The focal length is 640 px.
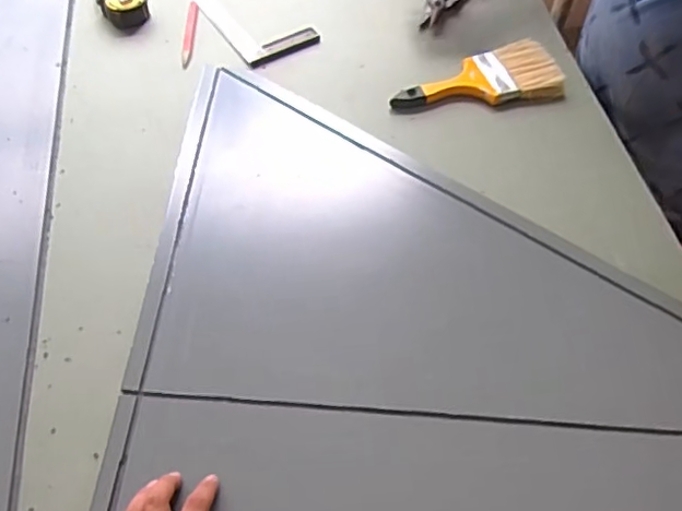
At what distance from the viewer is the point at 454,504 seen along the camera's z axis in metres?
0.653

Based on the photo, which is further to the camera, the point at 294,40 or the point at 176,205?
the point at 294,40

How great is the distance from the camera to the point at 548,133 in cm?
89.8

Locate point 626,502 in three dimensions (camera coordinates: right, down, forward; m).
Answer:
(0.283, 0.246, 0.648)

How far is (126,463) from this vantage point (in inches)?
24.09

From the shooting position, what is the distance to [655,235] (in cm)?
80.7

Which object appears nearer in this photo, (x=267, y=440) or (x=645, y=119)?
(x=267, y=440)

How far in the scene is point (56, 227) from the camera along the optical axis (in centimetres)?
76.5

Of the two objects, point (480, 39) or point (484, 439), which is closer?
point (484, 439)

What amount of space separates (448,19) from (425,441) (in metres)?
0.673

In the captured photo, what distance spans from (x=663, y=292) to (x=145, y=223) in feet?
1.982

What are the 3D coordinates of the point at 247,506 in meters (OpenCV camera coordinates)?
(-0.088, 0.235, 0.594)

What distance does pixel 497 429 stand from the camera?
68.1cm

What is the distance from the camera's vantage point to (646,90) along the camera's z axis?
0.893m

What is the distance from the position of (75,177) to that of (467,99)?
54.3cm

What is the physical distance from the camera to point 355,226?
77.9cm

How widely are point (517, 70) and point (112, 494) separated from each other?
0.756 meters

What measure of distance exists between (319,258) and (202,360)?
18.4cm

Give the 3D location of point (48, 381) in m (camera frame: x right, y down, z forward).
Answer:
(-0.306, 0.132, 0.653)

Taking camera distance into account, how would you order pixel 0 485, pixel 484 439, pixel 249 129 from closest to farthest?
pixel 0 485 → pixel 484 439 → pixel 249 129

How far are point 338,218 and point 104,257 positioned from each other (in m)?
0.282

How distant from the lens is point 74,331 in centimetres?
69.0

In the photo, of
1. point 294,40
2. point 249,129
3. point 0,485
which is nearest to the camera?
point 0,485
